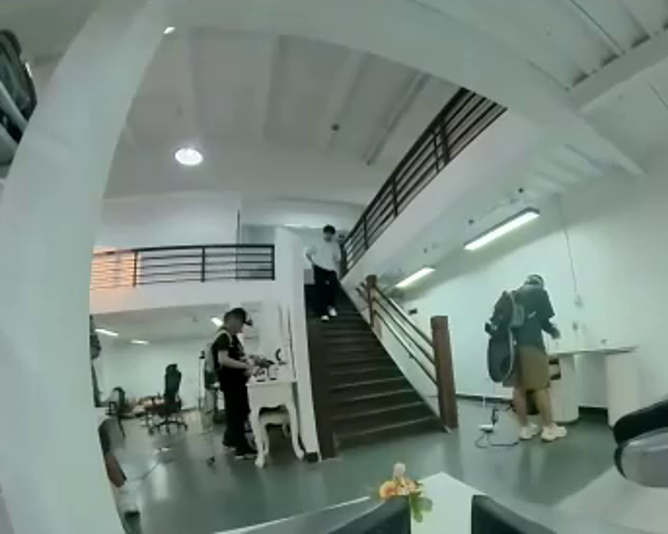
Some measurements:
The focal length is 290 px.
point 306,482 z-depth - 1.88m
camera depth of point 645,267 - 1.73m
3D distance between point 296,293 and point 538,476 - 2.45m
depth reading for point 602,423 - 1.69m
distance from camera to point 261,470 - 2.26m
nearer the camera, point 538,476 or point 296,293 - Point 538,476
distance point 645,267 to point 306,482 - 3.47m
